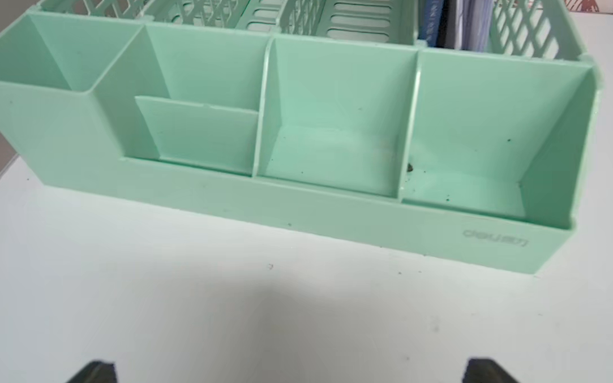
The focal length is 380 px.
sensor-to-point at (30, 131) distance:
217 millimetres
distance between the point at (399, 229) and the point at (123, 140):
166 millimetres
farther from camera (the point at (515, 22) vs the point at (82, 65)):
the point at (515, 22)
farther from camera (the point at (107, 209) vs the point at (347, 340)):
the point at (107, 209)
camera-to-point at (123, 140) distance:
218 millimetres
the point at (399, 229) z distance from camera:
217 millimetres
